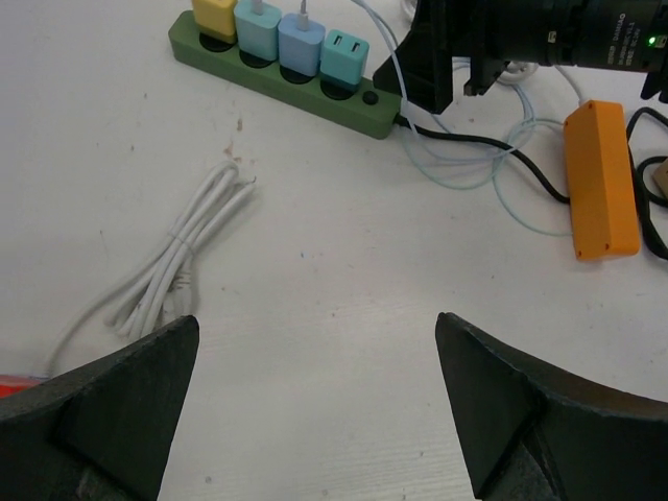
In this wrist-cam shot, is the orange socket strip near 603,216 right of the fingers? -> Yep.
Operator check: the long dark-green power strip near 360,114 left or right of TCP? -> right
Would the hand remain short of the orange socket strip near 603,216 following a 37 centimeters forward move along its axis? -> Nope.
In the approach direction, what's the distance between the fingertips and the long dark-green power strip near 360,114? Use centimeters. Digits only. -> 29.6
